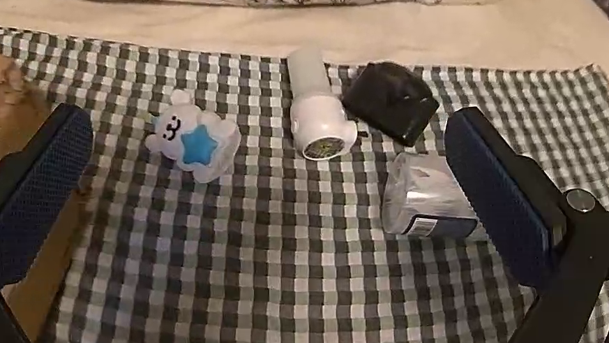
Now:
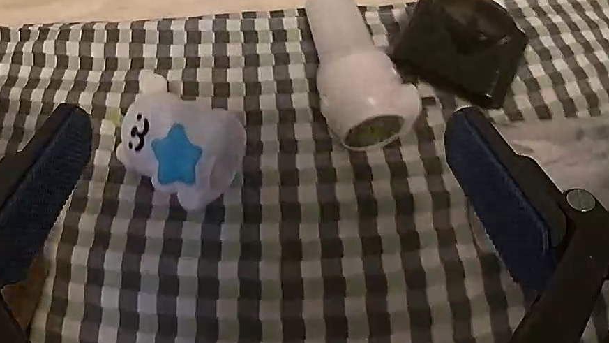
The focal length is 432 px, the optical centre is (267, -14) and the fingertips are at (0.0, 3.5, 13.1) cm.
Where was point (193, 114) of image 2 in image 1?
[212, 121]
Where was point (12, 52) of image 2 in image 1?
[58, 56]
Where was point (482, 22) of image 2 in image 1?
[408, 87]
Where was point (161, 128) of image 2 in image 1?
[189, 127]
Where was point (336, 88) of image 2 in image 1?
[303, 117]
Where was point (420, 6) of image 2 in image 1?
[367, 70]
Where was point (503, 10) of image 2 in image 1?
[425, 81]
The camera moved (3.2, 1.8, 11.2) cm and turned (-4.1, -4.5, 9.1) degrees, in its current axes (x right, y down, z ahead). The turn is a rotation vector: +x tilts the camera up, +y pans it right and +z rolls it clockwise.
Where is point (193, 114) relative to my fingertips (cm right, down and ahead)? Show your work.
Same point in image 1: (212, 121)
Lens distortion: small
Without the rotation = (212, 121) rotated by (4.1, 4.5, -9.1) degrees = (266, 91)
Shift in x = 266 − 193 = 73 px
Pixels from centre = 266 − 267 = -1 px
Depth = (focal length × move right − pixels from centre × move ahead) / shift = (432 × 3.2 − (-1) × 11.2) / 73 = (1382.4 − (-11.2)) / 73 = 1393.6 / 73 = 19.1 cm
Right of the camera ≈ -3.4 cm
Down from the camera ≈ 5.9 cm
From the fingertips = (right, down, depth) − fingertips = (-3.4, 5.9, 19.1) − (0.0, 3.5, 13.1) = (-3.4, 2.4, 6.0) cm
Would the fingertips close on that exact spot? no
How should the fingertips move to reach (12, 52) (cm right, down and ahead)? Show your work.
Same point in image 1: (58, 56)
Lens distortion: too large to triangulate
Estimated depth ≈ 27.8 cm
Right of the camera ≈ -19.0 cm
Down from the camera ≈ 4.8 cm
From the fingertips = (right, down, depth) − fingertips = (-19.0, 4.8, 27.8) − (0.0, 3.5, 13.1) = (-19.0, 1.3, 14.7) cm
Would the fingertips close on that exact spot? no
